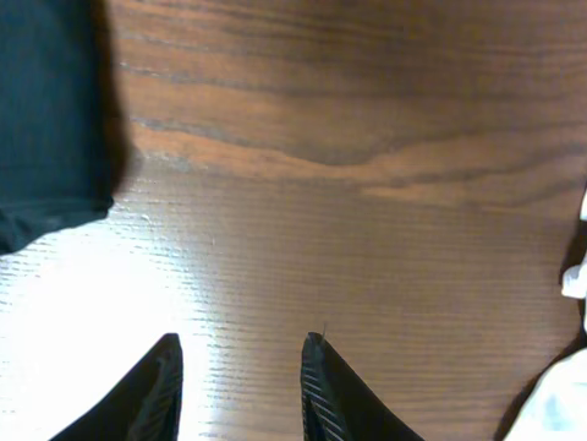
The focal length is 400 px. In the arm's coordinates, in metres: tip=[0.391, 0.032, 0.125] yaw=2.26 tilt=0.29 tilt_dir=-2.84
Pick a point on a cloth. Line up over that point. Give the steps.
Cloth: pixel (582, 403)
Spot straight below the gripper: (217, 242)
Error right in the image: about 0.230 m
Error up in the image: about -0.104 m
Image right, in the arm's axes = (cos(yaw), sin(yaw)) = (cos(2.26), sin(2.26)) = (-0.636, 0.772)
Image up, in the arm's axes = (-sin(yaw), cos(yaw)) = (-0.772, -0.636)
Move = error right * image right + error up * image up = 0.230 * (-0.636, 0.772) + (-0.104) * (-0.772, -0.636) = (-0.066, 0.244) m
New position = tip + move = (0.391, 0.032) + (-0.066, 0.244) = (0.325, 0.276) m
Length of the move = sqrt((-0.066)^2 + 0.244^2) = 0.253 m
Lined up before moving (within 0.02 m)? 0.253 >= 0.02, so no
